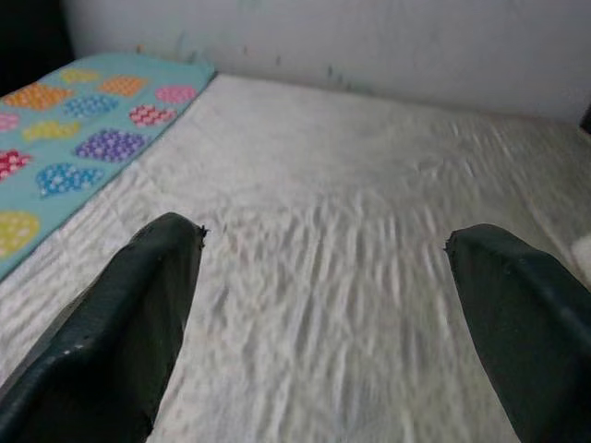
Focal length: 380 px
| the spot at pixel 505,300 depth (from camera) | 8 centimetres |
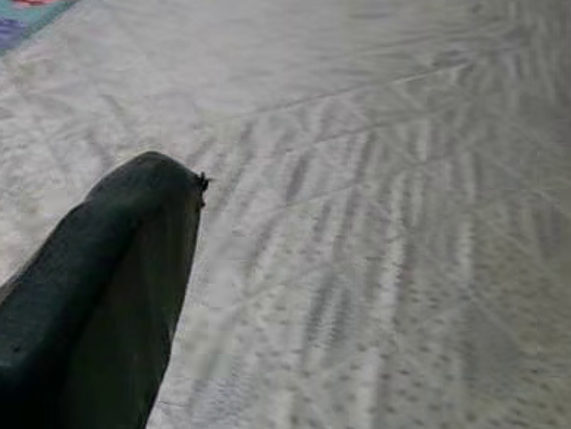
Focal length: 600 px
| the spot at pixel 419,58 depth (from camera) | 92 centimetres |
